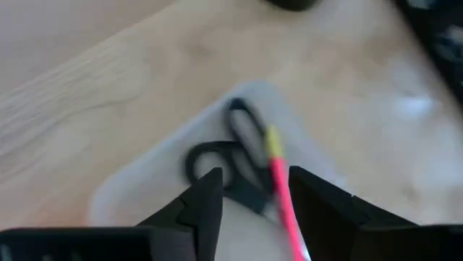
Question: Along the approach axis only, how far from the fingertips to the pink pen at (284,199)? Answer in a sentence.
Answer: The axial distance from the jaws to the pink pen at (284,199) is 5.5 cm.

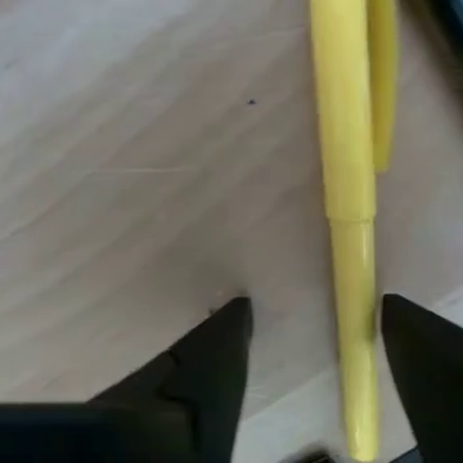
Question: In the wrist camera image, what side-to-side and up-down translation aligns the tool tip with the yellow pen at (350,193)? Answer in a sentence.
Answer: The horizontal and vertical correction to target the yellow pen at (350,193) is 0.5 cm to the right and 3.6 cm up.

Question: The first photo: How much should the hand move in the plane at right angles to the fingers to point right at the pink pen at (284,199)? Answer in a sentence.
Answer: Getting the TCP in line with the pink pen at (284,199) takes 2.9 cm to the right and 5.4 cm down.

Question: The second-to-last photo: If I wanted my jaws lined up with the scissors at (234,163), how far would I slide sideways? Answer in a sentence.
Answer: Seen from the wrist camera, the scissors at (234,163) are offset from the fingertips by 0.9 cm to the left.

